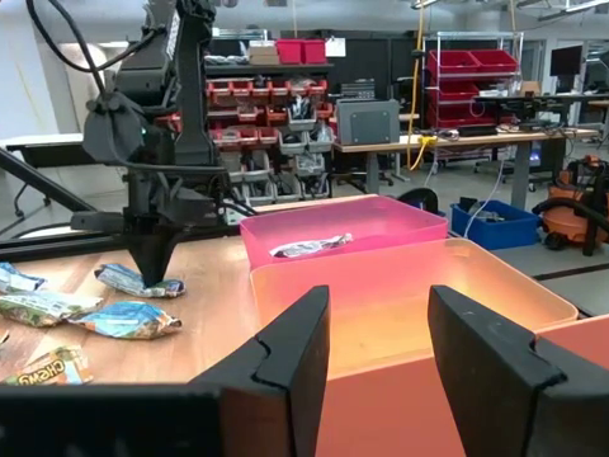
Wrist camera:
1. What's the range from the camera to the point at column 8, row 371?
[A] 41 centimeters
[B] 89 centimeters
A
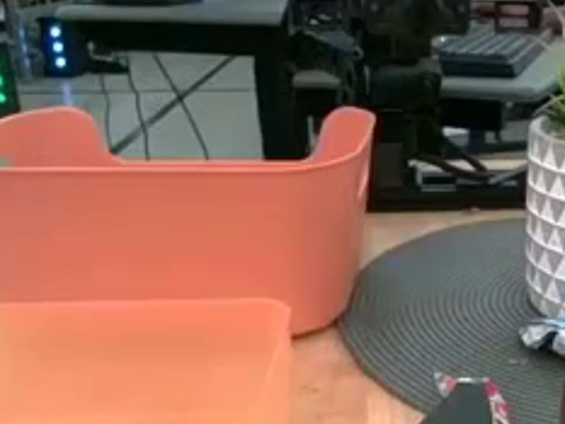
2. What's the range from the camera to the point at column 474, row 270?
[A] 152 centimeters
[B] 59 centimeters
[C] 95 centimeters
B
